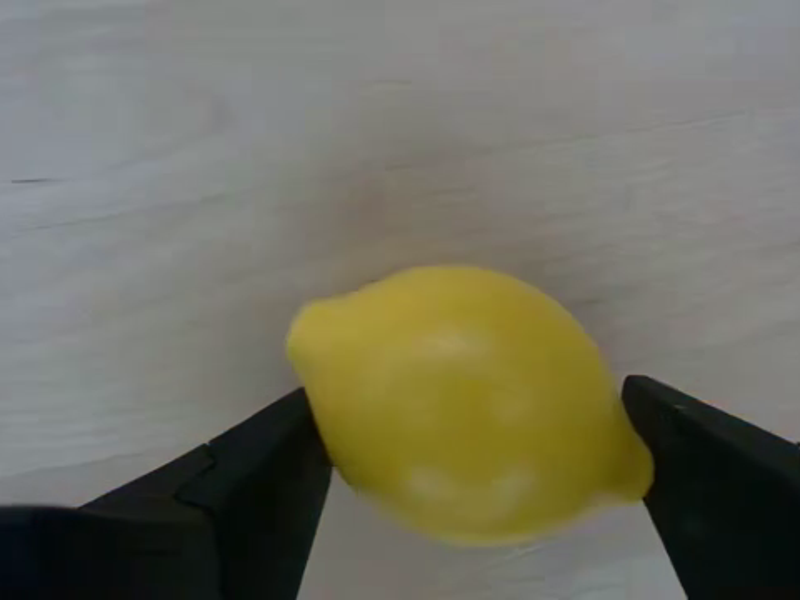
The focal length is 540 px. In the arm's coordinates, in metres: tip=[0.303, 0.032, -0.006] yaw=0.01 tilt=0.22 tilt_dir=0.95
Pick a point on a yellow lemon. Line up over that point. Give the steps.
Yellow lemon: pixel (462, 400)
Where the gripper would land: (466, 399)
Gap right in the picture: about -0.008 m
Gap up in the picture: about 0.012 m
Picture right, in the arm's axes = (cos(yaw), sin(yaw)) = (cos(0.01), sin(0.01)) = (1.000, 0.010)
Picture up, in the arm's axes = (-sin(yaw), cos(yaw)) = (-0.010, 1.000)
Move = gap right * picture right + gap up * picture up = -0.008 * (1.000, 0.010) + 0.012 * (-0.010, 1.000) = (-0.008, 0.012) m
New position = tip + move = (0.303, 0.032) + (-0.008, 0.012) = (0.295, 0.044) m
Length of the move = sqrt((-0.008)^2 + 0.012^2) = 0.014 m
Lined up before the move (within 0.02 m)? 0.014 < 0.02, so yes
